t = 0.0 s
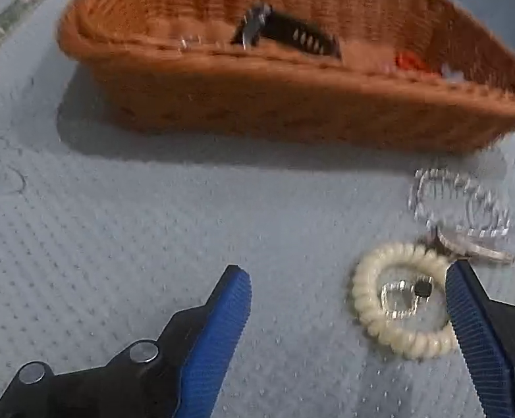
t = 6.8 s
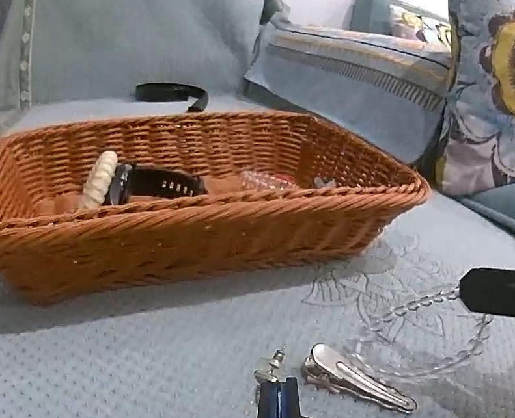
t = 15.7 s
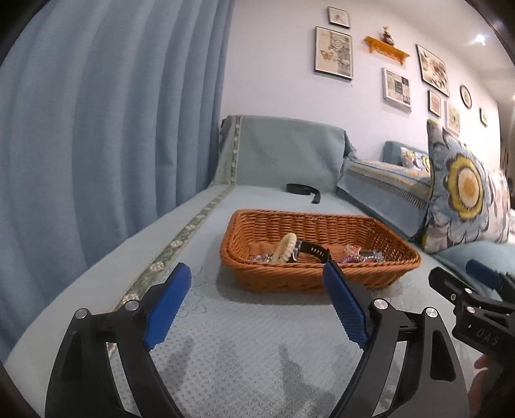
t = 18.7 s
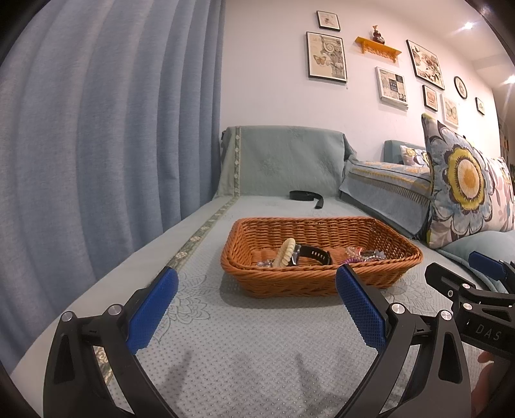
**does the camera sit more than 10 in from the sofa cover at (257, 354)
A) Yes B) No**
B) No

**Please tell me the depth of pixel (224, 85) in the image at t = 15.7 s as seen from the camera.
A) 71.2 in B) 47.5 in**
B) 47.5 in

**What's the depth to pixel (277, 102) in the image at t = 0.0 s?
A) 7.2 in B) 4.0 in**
A) 7.2 in

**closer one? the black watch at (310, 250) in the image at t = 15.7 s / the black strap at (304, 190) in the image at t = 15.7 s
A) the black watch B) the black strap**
A) the black watch

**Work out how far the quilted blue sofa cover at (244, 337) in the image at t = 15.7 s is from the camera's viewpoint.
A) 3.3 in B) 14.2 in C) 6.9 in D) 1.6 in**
C) 6.9 in

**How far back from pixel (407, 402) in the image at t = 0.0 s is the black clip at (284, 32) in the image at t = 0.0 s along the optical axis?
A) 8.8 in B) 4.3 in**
B) 4.3 in

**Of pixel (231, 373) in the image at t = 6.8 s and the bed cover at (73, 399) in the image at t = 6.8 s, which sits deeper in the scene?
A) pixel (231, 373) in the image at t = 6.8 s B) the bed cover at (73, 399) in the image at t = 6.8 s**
A) pixel (231, 373) in the image at t = 6.8 s

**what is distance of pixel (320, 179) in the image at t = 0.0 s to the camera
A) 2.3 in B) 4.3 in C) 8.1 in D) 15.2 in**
C) 8.1 in

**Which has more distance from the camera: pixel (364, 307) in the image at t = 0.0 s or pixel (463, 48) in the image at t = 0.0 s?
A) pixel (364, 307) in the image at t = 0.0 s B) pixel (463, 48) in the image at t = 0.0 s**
B) pixel (463, 48) in the image at t = 0.0 s

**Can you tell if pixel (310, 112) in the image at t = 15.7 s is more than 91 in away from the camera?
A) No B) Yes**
A) No

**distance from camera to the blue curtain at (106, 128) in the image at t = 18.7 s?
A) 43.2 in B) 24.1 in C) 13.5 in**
C) 13.5 in

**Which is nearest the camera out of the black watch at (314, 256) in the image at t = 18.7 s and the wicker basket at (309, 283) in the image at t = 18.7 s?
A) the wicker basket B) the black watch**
A) the wicker basket

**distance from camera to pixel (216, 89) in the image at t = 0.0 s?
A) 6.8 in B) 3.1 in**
A) 6.8 in

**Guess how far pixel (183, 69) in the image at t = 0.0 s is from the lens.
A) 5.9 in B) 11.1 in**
A) 5.9 in

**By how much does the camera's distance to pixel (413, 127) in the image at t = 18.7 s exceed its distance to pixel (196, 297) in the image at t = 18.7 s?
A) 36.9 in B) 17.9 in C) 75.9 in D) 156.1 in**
A) 36.9 in

